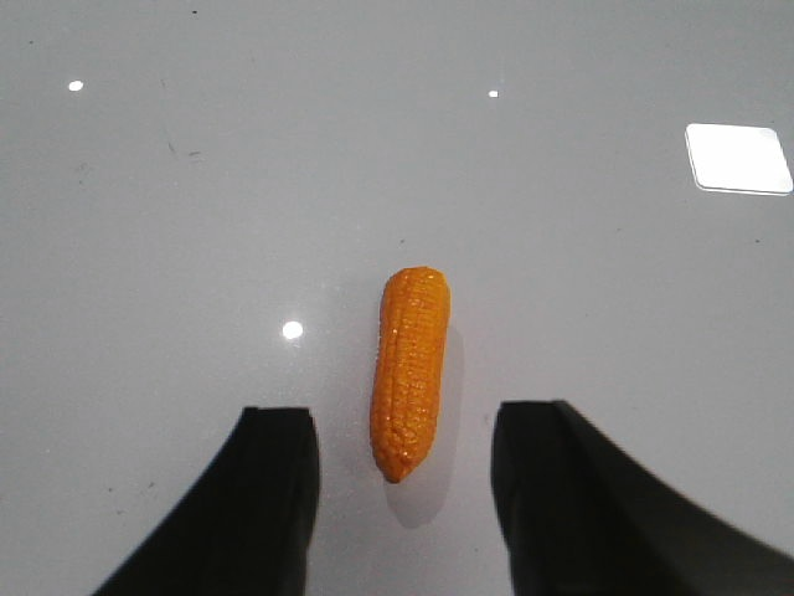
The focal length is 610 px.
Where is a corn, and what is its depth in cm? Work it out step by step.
Location: (414, 307)
Edge pixels: (397, 480), (419, 268)
Apparent span = √((419 − 397)² + (480 − 268)²) = 213 px
Actual span ≈ 13.0 cm
Distance from the camera = focal length × actual span / apparent span = 610 × 13.0 / 213 = 37.2 cm
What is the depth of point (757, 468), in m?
0.357
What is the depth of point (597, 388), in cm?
38.7
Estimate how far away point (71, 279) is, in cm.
43.9
